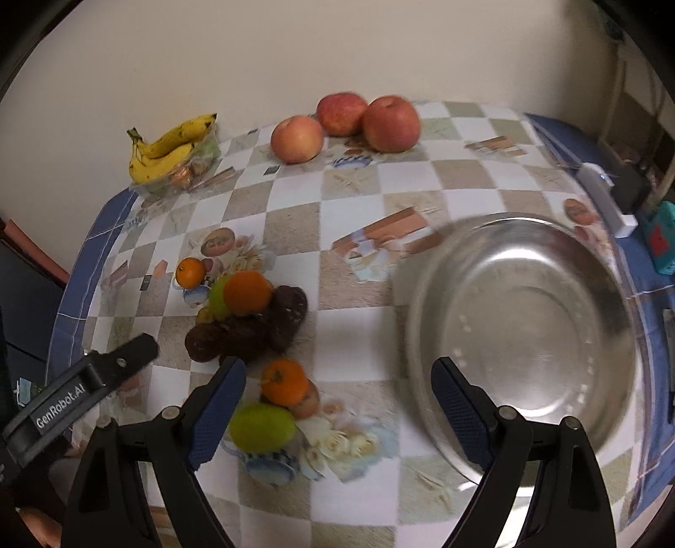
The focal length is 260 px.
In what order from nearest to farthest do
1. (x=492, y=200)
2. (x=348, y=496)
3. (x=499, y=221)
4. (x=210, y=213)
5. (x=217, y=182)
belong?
1. (x=348, y=496)
2. (x=499, y=221)
3. (x=492, y=200)
4. (x=210, y=213)
5. (x=217, y=182)

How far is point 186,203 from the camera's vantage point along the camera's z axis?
1.168 ft

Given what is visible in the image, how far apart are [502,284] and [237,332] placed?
0.24m

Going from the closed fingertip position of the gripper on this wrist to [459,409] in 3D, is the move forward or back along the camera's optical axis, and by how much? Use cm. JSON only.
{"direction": "back", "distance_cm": 4.8}

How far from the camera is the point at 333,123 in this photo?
31.9cm

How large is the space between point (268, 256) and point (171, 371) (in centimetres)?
16.9

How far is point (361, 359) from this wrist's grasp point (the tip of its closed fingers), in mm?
80

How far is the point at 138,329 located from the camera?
0.27m

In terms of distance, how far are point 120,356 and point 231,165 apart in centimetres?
37.8

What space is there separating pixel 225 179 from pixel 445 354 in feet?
1.27

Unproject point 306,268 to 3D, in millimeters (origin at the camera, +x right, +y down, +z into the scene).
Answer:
(-29, -21, 252)

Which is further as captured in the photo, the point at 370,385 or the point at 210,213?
the point at 210,213

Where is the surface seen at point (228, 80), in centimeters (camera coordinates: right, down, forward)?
(-19.5, -38.1, 32.3)

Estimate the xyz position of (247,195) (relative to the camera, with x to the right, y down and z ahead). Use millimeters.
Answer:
(-119, -128, 318)

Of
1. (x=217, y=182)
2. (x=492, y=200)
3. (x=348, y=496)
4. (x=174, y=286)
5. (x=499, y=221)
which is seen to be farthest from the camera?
(x=217, y=182)

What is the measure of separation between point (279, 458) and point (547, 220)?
1.068 ft

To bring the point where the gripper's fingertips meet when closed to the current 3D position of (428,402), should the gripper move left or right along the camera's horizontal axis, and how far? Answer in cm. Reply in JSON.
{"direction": "right", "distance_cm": 5.9}

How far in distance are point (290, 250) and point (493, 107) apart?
43.1cm

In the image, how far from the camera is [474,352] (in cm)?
18.5

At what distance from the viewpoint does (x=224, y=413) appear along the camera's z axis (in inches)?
3.36

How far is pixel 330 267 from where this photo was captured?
24.7 centimetres

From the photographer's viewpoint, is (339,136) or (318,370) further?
(339,136)

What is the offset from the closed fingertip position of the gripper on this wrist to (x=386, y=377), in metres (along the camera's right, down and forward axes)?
(0.038, 0.032, 0.064)

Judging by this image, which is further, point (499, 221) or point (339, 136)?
point (339, 136)

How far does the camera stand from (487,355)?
0.18m

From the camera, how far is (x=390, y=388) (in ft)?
0.62

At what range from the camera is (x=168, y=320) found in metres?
0.27
